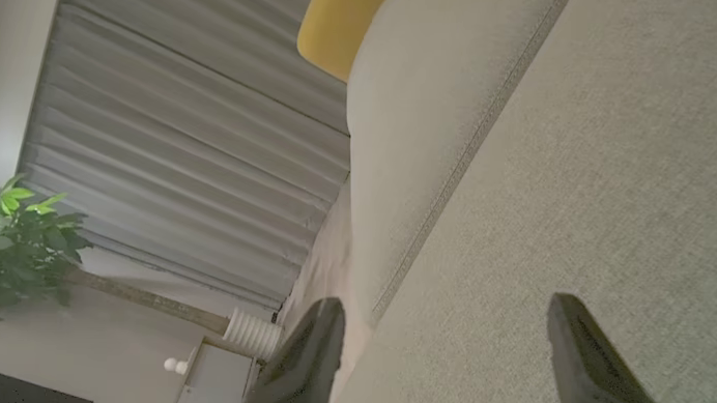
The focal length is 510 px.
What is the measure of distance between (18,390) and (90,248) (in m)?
1.517

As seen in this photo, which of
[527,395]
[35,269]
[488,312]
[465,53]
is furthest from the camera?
[35,269]

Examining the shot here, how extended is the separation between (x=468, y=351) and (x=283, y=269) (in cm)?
404.3

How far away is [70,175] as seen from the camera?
3.990 m

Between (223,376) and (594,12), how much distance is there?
3035mm

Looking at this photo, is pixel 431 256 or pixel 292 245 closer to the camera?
pixel 431 256

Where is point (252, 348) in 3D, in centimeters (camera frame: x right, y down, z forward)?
(-68.4, 95.7, 335.8)

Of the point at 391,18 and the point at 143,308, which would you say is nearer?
the point at 391,18

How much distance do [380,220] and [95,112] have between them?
144.56 inches

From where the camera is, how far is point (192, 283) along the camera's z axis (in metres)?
4.221

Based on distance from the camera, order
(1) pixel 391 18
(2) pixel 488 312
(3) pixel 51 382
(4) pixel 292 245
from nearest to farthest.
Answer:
(2) pixel 488 312, (1) pixel 391 18, (3) pixel 51 382, (4) pixel 292 245

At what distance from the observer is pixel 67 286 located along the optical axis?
3.449 meters

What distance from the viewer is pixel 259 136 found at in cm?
387.8

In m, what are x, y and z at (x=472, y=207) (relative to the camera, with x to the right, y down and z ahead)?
(0.081, 0.004, 0.358)

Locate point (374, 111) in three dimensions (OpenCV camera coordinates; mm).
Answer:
(39, -193, 1153)

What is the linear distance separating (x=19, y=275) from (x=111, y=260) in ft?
2.886

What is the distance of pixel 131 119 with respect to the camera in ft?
12.691

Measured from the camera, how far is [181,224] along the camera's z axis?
161.80 inches

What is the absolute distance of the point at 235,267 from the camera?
4.220 m

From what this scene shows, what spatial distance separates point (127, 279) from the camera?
3.831 meters

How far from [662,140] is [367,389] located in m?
0.286

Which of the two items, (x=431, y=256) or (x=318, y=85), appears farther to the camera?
(x=318, y=85)

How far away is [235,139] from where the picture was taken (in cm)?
388.9
